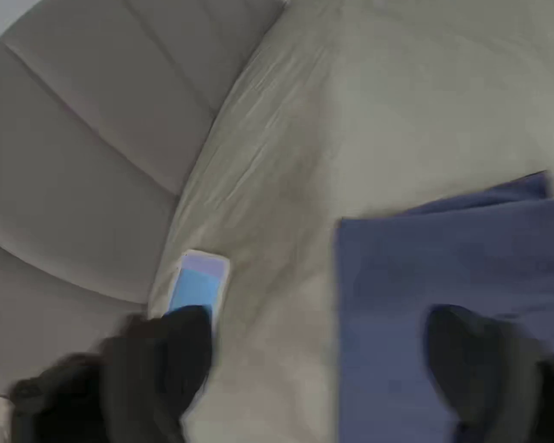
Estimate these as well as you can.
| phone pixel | (200, 283) |
